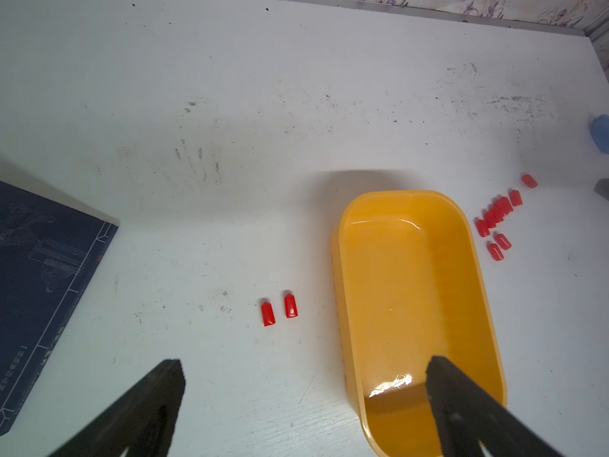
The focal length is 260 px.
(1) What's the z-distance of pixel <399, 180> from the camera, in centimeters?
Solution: Estimated at 36.9 cm.
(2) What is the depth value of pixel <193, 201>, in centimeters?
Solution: Around 29.9 cm.
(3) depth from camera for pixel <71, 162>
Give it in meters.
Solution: 0.278 m.
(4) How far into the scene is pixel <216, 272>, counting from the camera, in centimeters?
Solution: Around 28.8 cm.
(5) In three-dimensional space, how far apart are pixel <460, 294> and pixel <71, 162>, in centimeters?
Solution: I get 46.6 cm.
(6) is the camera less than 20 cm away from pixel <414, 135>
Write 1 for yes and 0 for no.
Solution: 0
